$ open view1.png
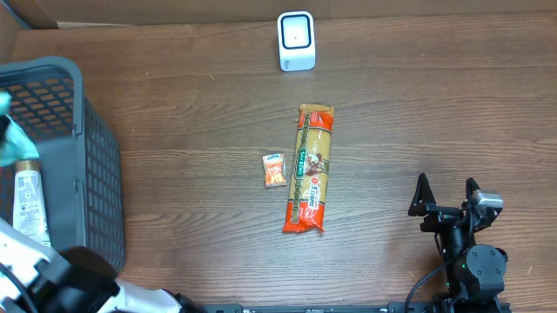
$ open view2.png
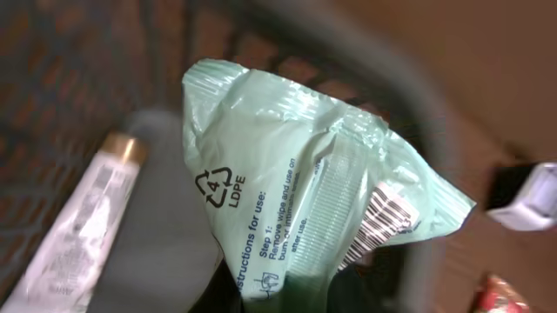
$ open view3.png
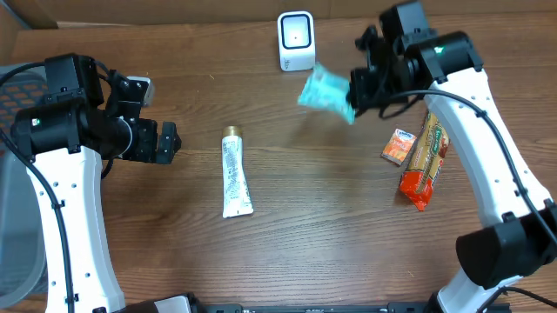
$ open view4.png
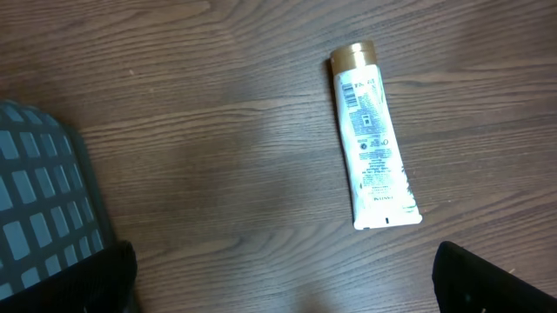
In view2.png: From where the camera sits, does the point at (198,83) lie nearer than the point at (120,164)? yep
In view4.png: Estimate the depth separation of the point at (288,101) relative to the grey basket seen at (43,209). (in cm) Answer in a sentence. It's 11.6 cm deeper.
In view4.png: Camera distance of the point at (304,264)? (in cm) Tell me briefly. Looks like 35.5 cm.
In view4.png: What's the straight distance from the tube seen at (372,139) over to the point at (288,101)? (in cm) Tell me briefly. Approximately 10.6 cm.
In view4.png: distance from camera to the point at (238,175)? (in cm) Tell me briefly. Maybe 34.4 cm.
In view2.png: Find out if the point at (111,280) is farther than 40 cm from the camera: nope
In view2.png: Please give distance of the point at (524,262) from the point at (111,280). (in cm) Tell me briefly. Approximately 72.0 cm.
